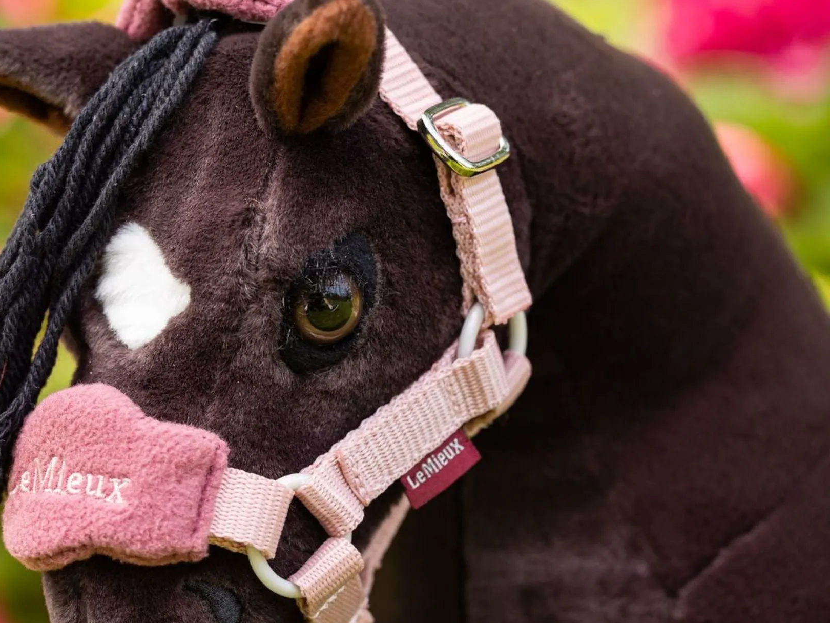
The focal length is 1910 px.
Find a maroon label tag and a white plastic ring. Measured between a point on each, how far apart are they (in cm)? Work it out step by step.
Maroon label tag: at (440, 468), depth ~ 42.1 cm
White plastic ring: at (264, 562), depth ~ 39.3 cm
Offset across the image ~ 4.2 cm
Depth offset = 42.1 - 39.3 = 2.8 cm
Straight-line distance = sqrt(offset across the image**2 + depth offset**2) = sqrt(4.2**2 + 2.8**2) = 5.0 cm
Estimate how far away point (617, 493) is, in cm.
45.4
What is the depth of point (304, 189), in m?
0.395
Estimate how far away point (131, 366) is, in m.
0.394
